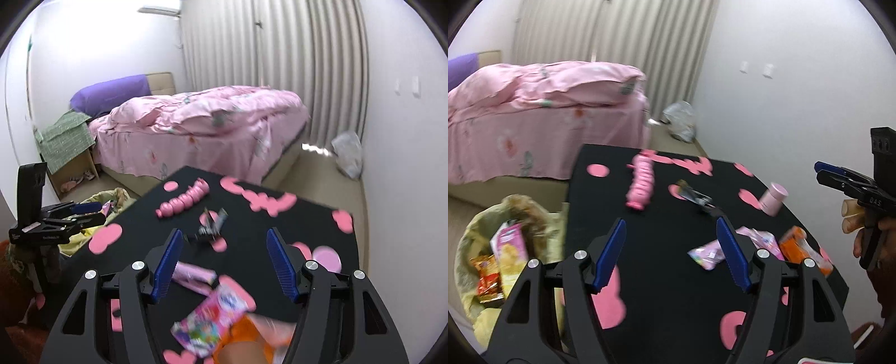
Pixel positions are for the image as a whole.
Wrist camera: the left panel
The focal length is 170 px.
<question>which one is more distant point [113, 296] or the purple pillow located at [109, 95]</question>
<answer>the purple pillow located at [109, 95]</answer>
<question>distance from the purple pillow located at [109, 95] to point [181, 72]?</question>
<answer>1.42 m</answer>
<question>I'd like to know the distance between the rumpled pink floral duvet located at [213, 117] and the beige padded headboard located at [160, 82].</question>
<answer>2.34 m</answer>
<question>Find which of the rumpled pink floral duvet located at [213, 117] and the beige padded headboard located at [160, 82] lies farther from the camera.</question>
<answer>the beige padded headboard</answer>
